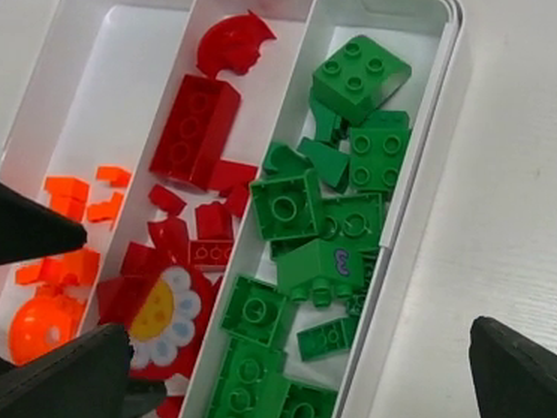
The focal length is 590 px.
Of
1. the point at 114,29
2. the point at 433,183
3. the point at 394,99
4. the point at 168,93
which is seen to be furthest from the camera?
the point at 114,29

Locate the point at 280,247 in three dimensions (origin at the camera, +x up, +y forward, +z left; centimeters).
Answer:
(-2.1, 32.1, -0.2)

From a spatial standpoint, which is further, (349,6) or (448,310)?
(349,6)

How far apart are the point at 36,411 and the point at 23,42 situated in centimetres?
43.7

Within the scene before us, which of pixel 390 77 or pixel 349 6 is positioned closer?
pixel 390 77

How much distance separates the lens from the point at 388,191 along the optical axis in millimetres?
300

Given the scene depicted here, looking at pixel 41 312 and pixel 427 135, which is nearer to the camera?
pixel 427 135

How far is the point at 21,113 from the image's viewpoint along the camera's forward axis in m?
0.399

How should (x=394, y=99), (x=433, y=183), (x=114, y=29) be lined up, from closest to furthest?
(x=433, y=183) → (x=394, y=99) → (x=114, y=29)

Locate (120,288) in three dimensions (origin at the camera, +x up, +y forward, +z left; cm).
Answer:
(-4.5, 33.5, 8.8)

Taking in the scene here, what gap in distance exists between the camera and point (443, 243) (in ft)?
1.017

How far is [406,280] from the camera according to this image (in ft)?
1.007

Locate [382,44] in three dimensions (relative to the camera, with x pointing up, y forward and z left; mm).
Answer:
(95, 347, -61)

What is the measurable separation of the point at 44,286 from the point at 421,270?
242 mm

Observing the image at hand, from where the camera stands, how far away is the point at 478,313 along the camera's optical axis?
29.3 centimetres

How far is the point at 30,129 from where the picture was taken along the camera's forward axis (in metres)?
0.408

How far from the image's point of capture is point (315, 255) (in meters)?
0.284

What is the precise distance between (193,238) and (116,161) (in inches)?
3.40

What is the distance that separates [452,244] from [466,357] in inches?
2.33

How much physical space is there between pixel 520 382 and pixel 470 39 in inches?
10.72

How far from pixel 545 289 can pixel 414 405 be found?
88 millimetres

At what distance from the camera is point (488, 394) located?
12.7 cm

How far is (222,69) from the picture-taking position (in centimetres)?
37.7
